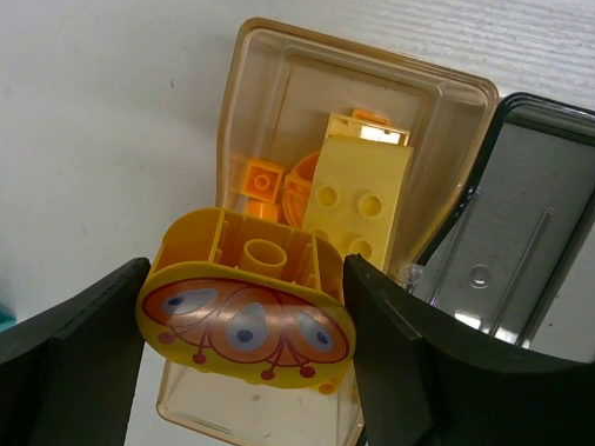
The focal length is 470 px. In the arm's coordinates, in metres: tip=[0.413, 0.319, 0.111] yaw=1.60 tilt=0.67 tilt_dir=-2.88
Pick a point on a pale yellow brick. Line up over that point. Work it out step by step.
Pale yellow brick: pixel (361, 198)
Where the gripper would land: (248, 267)
Error right in the image ≈ 0.036 m
Error up in the image ≈ 0.018 m
Image right, in the arm's axes = (cos(yaw), sin(yaw)) = (cos(1.60), sin(1.60)) = (-0.029, 1.000)
Image up, in the arm's axes = (-sin(yaw), cos(yaw)) = (-1.000, -0.029)
Move = error right * image right + error up * image up = 0.036 * (-0.029, 1.000) + 0.018 * (-1.000, -0.029) = (-0.019, 0.035) m
Target = tip + move = (0.413, 0.319) + (-0.019, 0.035) = (0.394, 0.354) m
Length of the move = sqrt((-0.019)^2 + 0.035^2) = 0.040 m
Lined up to begin with (within 0.02 m)? 0.040 >= 0.02, so no
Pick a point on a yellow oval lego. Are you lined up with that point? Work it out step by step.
Yellow oval lego: pixel (239, 331)
Where the gripper would land: (248, 267)
Error right in the image ≈ 0.005 m
Error up in the image ≈ -0.005 m
Image right, in the arm's axes = (cos(yaw), sin(yaw)) = (cos(1.60), sin(1.60)) = (-0.029, 1.000)
Image up, in the arm's axes = (-sin(yaw), cos(yaw)) = (-1.000, -0.029)
Move = error right * image right + error up * image up = 0.005 * (-0.029, 1.000) + (-0.005) * (-1.000, -0.029) = (0.005, 0.005) m
Target = tip + move = (0.413, 0.319) + (0.005, 0.005) = (0.418, 0.324) m
Length of the move = sqrt(0.005^2 + 0.005^2) = 0.007 m
Lined up (within 0.02 m)? 0.007 < 0.02, so yes
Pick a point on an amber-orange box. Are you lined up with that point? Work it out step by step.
Amber-orange box: pixel (239, 74)
Where the gripper would land: (248, 267)
Error right in the image ≈ -0.003 m
Error up in the image ≈ 0.060 m
Image right, in the arm's axes = (cos(yaw), sin(yaw)) = (cos(1.60), sin(1.60)) = (-0.029, 1.000)
Image up, in the arm's axes = (-sin(yaw), cos(yaw)) = (-1.000, -0.029)
Move = error right * image right + error up * image up = -0.003 * (-0.029, 1.000) + 0.060 * (-1.000, -0.029) = (-0.060, -0.005) m
Target = tip + move = (0.413, 0.319) + (-0.060, -0.005) = (0.353, 0.314) m
Length of the move = sqrt((-0.060)^2 + (-0.005)^2) = 0.060 m
Lined up (within 0.02 m)? 0.060 >= 0.02, so no
